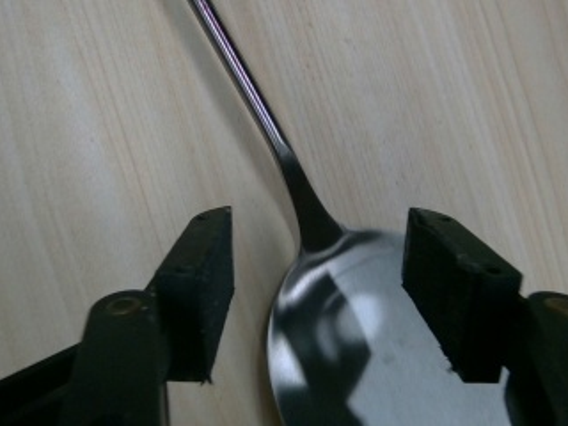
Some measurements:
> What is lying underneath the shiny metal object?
A pale wood-grain surface
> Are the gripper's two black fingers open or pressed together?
Open
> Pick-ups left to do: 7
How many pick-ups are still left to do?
7 pick-ups
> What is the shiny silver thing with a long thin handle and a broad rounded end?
A large metal spoon or ladle
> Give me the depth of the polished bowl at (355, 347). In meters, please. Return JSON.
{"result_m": 0.128}
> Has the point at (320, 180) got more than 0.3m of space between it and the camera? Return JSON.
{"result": false}
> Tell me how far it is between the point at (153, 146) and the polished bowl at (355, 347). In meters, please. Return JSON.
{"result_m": 0.098}
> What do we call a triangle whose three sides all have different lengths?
A triangle with three different side lengths is called a scalene triangle.
